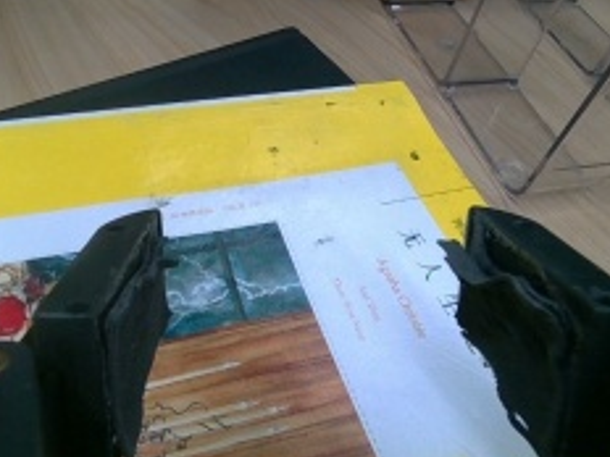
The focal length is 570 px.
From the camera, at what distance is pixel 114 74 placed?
27.6 cm

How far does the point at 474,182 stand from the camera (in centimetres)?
27.4

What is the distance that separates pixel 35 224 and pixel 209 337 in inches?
2.39

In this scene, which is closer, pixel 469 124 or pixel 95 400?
pixel 95 400

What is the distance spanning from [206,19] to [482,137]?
0.538 feet

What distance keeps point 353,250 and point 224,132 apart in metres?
0.060

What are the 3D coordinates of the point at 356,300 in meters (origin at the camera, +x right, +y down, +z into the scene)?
(0.014, 0.020, 0.158)

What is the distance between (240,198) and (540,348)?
0.110 meters

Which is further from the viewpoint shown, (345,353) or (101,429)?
(345,353)

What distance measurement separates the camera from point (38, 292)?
0.146 meters

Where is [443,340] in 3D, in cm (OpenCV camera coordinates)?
(3.6, 2.9, 15.4)

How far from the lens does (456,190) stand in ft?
0.615

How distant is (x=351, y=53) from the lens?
32.0 centimetres

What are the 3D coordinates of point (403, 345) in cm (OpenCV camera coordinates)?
(2.5, 3.0, 15.2)

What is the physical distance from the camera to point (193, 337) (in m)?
0.146

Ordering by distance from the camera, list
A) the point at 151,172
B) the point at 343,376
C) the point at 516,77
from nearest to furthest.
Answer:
the point at 343,376, the point at 151,172, the point at 516,77

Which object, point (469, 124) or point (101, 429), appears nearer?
point (101, 429)

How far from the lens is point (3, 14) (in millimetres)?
291

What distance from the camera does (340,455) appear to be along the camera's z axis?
133mm

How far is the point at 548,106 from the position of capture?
31.9 cm

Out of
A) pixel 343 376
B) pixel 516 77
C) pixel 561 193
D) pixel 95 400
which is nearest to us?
pixel 95 400

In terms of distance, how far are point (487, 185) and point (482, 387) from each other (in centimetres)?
14.6

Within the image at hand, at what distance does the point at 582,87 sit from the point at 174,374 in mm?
297
